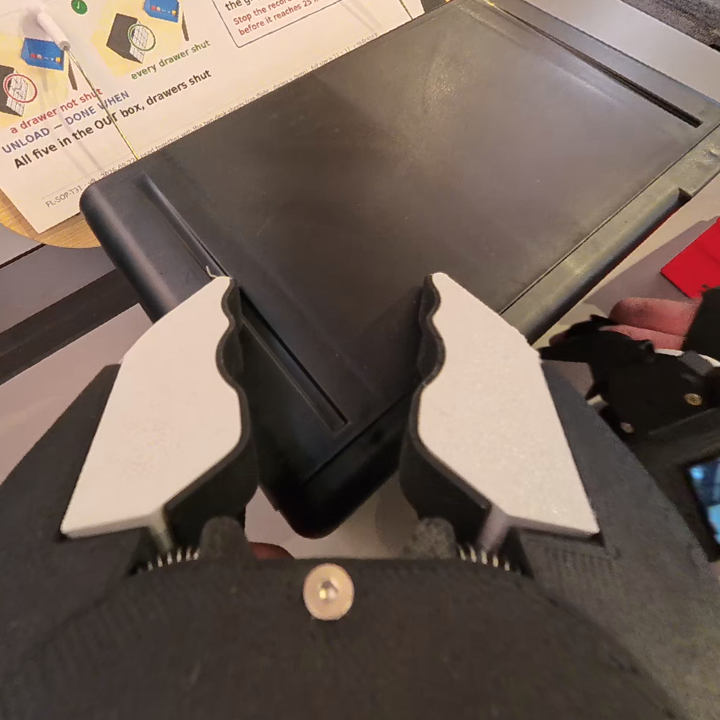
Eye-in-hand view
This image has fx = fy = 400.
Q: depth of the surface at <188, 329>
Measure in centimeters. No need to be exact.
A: 10 centimeters.
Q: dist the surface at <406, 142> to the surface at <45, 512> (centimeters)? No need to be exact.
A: Looks like 17 centimeters.
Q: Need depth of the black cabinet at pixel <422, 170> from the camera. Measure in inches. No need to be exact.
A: Roughly 6 inches.
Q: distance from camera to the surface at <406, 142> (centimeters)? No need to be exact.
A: About 17 centimeters from the camera.
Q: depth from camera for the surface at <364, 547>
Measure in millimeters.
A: Somewhere near 316 millimeters.
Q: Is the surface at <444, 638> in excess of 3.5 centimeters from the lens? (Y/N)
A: Y
